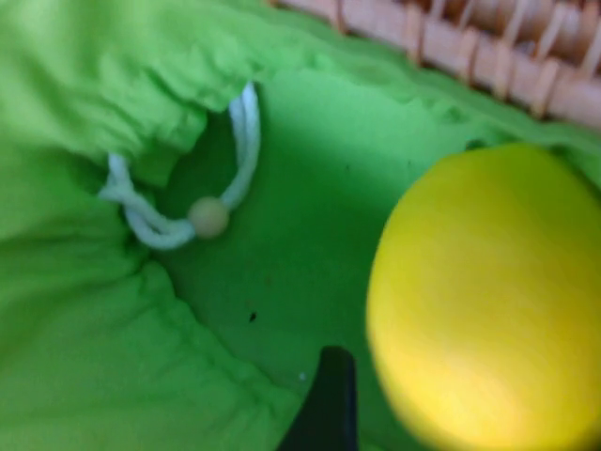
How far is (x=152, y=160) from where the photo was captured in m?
0.193

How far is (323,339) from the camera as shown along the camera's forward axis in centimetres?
19.1

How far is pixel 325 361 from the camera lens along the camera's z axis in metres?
0.106

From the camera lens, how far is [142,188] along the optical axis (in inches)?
7.78

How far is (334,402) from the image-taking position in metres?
0.091

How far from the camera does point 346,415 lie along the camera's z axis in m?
0.088

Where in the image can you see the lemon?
(488, 301)

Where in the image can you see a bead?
(207, 217)
